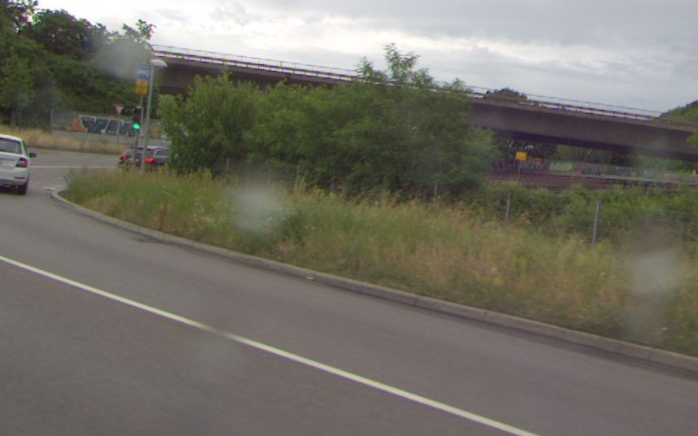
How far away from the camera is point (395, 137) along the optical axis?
22.1m

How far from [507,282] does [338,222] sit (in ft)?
13.3

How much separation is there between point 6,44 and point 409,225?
58.8m

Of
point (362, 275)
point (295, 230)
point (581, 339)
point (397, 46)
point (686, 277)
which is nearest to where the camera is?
point (581, 339)

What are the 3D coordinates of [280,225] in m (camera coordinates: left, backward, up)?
(1.08, -13.90, -0.12)

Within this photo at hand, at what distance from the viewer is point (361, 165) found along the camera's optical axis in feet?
78.5

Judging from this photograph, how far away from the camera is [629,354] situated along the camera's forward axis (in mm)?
8499

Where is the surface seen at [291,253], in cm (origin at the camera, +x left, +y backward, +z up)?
(85, -1336, -54)

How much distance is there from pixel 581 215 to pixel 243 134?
683 inches

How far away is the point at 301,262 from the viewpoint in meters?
12.9

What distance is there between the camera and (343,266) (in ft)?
40.9

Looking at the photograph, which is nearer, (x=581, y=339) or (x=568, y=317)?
(x=581, y=339)

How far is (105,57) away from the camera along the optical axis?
247ft

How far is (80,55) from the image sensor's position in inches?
3191

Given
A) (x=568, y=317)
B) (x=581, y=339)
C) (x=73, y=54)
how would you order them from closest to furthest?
1. (x=581, y=339)
2. (x=568, y=317)
3. (x=73, y=54)

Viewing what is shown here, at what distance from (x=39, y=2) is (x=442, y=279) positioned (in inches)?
2827

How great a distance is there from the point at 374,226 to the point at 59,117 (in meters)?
60.8

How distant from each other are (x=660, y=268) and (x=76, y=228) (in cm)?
1026

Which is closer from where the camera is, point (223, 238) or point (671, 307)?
point (671, 307)

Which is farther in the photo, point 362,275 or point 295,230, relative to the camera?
point 295,230

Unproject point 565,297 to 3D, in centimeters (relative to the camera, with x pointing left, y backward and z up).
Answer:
(-276, -999, -98)

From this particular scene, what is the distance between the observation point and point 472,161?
830 inches

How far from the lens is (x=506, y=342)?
28.3 feet
